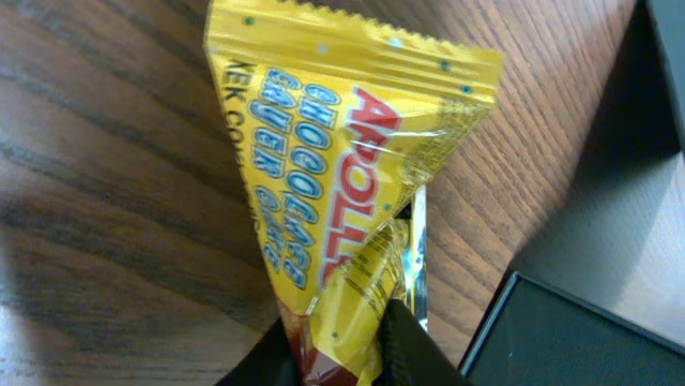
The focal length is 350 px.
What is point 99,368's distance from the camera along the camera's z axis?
0.263ft

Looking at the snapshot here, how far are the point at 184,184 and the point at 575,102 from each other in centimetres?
18.5

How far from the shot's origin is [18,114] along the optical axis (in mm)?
61

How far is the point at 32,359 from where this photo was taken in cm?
7.2

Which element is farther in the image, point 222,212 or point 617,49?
point 617,49

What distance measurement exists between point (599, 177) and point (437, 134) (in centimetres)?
21.4

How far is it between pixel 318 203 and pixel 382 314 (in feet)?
0.121

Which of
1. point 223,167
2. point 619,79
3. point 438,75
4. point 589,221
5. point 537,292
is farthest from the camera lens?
point 589,221

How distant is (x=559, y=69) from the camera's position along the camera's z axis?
0.157 metres

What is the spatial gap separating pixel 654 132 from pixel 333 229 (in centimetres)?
30.5

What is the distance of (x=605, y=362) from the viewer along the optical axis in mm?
138

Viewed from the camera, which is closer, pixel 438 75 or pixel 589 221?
pixel 438 75

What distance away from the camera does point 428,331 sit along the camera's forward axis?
155 millimetres

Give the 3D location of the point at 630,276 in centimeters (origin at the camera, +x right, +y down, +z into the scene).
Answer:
(27.3, 7.9, 32.8)

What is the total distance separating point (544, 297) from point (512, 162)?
0.219 ft

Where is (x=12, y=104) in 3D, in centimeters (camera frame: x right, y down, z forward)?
(-5.8, -1.6, 6.0)

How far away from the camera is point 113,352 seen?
8.1cm

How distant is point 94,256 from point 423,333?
7.1 centimetres

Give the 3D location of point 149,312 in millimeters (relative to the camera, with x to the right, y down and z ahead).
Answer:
(-47, 29, 83)

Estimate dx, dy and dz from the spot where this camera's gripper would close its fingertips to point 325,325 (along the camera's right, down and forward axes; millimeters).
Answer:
(-3, -8, -28)

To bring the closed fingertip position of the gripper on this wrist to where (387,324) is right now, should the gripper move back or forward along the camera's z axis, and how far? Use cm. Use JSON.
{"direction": "back", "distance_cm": 1.7}

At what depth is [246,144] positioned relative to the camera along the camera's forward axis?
2.30 inches

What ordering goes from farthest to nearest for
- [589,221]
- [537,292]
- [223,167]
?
1. [589,221]
2. [537,292]
3. [223,167]

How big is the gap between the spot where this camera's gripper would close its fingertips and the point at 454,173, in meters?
0.071

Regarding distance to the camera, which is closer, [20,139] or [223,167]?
[20,139]

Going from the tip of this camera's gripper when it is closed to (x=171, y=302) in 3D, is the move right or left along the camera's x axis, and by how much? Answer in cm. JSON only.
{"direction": "left", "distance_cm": 4.2}

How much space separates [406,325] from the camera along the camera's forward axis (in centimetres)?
7.5
